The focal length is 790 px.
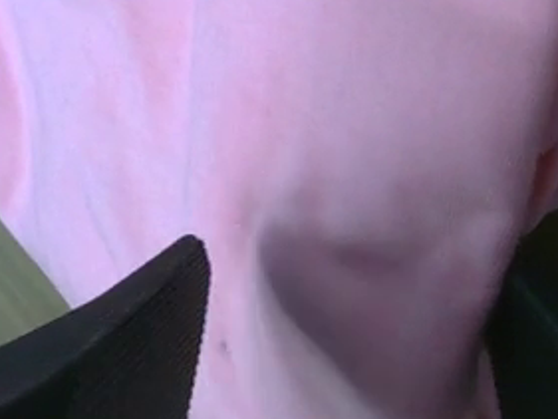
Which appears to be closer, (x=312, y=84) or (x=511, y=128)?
(x=511, y=128)

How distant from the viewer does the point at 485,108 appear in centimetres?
10.7

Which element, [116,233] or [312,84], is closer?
[312,84]

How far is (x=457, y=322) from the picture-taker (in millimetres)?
124

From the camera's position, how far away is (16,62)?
0.248 metres

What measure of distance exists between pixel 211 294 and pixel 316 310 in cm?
3.9

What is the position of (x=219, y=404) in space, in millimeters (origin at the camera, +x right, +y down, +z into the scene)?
(-13, 43, 181)

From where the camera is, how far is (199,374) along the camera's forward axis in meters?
0.186

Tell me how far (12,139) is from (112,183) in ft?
0.223

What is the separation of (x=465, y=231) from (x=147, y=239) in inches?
4.36

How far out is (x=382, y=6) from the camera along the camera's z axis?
0.376ft

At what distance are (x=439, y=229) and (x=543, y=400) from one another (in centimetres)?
3.2

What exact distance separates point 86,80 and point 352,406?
0.386ft

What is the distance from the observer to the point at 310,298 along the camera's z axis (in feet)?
0.462

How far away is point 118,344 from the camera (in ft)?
0.336

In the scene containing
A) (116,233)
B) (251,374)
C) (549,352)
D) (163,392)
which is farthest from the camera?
(116,233)

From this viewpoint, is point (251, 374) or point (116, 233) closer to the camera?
point (251, 374)

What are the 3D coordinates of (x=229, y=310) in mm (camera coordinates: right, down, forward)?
(-10, 21, 166)

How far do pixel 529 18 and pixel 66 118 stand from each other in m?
0.155

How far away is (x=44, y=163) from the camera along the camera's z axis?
244mm

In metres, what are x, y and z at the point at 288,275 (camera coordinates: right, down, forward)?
(0.002, 0.012, 0.143)

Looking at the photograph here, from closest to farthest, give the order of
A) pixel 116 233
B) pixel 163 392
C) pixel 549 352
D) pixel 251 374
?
1. pixel 549 352
2. pixel 163 392
3. pixel 251 374
4. pixel 116 233

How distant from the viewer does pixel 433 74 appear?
112mm
